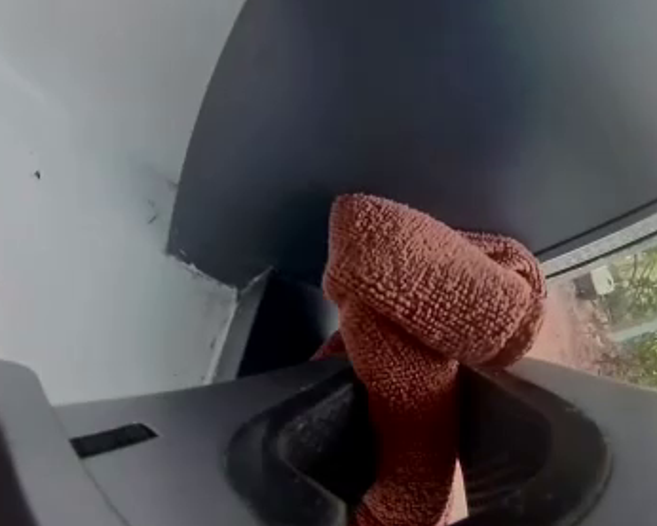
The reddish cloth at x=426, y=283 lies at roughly 7.8 cm from the camera.
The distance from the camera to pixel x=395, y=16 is 5.2 cm.
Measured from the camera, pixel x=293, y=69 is 7.2 cm away.
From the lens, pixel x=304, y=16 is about 5.9 cm away.
